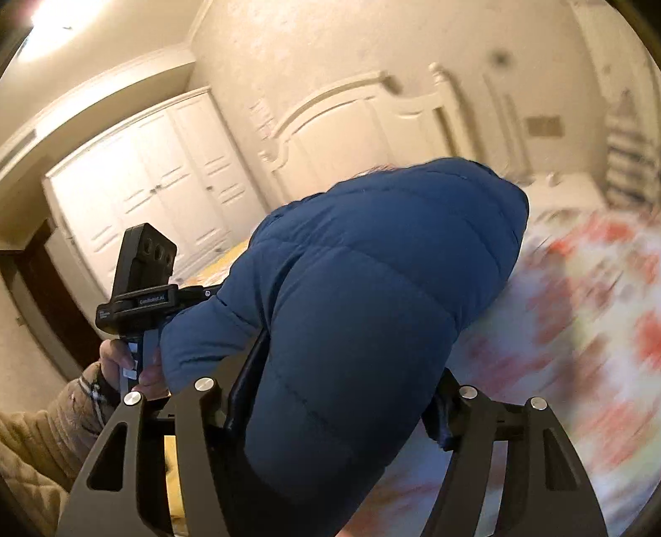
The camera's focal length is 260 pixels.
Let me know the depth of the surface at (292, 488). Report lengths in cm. Close to 6.4 cm.
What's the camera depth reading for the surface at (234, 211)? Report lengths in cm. It's about 207.3 cm away.
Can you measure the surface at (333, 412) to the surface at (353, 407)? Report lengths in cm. My estimate is 0.7 cm.
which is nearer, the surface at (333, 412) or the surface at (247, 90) Closer: the surface at (333, 412)
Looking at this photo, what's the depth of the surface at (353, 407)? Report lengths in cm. 7.5 cm or so.
